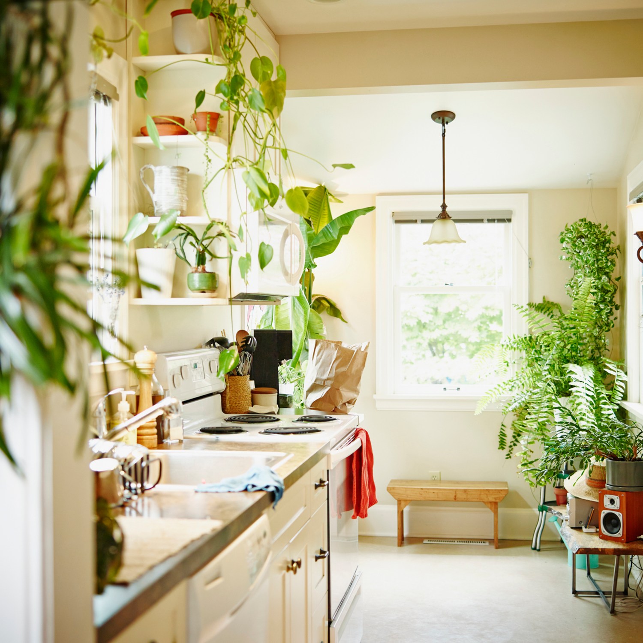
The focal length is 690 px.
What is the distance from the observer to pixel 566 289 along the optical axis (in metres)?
4.41

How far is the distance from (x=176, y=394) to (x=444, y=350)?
265 cm

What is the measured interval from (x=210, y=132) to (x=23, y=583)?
1.75 meters

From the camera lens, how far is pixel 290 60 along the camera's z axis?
3000 millimetres

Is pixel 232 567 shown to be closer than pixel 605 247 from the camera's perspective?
Yes

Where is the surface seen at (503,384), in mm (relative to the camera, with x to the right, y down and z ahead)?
(1132, 393, 4297)

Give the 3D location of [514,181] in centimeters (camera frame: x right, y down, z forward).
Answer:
(127, -92, 455)

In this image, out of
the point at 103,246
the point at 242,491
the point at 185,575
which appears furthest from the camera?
the point at 103,246

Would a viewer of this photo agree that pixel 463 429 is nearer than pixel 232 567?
No

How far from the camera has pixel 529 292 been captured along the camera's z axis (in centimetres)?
461

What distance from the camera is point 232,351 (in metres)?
2.43

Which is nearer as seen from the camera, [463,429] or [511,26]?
[511,26]

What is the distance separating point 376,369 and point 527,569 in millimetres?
1567

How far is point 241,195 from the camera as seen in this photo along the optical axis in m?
2.55

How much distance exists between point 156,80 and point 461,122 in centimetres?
200

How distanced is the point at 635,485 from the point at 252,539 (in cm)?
224

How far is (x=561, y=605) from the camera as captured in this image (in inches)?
137

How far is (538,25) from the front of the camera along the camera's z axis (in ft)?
9.30

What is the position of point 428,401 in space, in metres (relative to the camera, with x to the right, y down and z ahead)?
(0.73, 0.55, 4.70)

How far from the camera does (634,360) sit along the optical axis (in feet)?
12.9

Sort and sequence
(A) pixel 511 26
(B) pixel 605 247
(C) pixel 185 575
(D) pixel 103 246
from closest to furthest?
(C) pixel 185 575 < (D) pixel 103 246 < (A) pixel 511 26 < (B) pixel 605 247

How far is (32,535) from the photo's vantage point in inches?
32.6

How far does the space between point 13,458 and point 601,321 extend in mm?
3895
